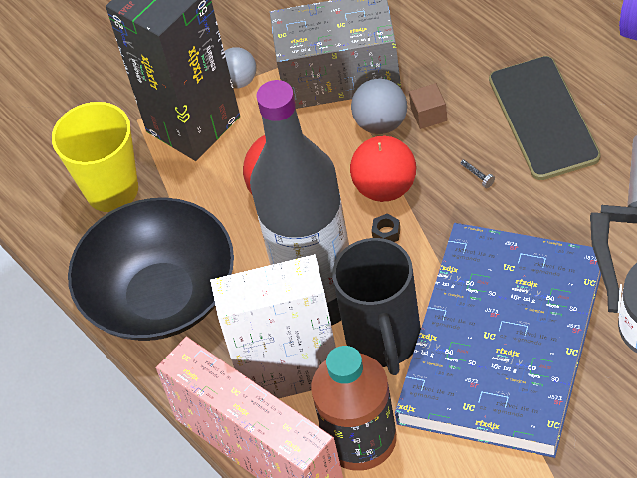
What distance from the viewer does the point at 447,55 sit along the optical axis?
1.79 metres

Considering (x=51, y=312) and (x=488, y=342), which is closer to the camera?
(x=488, y=342)

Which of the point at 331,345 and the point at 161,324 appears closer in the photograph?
the point at 331,345

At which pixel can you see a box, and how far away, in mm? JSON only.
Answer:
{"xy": [333, 48], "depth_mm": 1711}

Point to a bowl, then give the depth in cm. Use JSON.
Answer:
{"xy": [149, 268], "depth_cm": 167.4}

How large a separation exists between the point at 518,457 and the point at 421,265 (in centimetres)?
22.7

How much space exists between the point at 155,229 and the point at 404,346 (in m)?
0.29

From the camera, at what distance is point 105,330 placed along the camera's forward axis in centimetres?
158.6

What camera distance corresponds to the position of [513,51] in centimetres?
178.4

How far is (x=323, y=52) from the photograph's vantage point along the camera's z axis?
5.610 feet

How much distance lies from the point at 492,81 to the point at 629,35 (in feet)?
1.31

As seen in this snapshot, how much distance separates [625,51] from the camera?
176.5 centimetres

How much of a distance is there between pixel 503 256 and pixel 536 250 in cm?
3.2

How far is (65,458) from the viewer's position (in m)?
2.42

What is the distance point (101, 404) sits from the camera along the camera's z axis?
2.46 meters

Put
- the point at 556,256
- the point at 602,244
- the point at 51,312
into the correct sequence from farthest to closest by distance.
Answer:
the point at 51,312 > the point at 556,256 > the point at 602,244

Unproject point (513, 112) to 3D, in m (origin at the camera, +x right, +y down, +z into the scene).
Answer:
(0.197, -0.129, 1.727)

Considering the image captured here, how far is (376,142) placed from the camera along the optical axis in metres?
1.66

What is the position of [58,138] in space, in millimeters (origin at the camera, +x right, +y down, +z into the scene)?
(-256, -98, 1676)
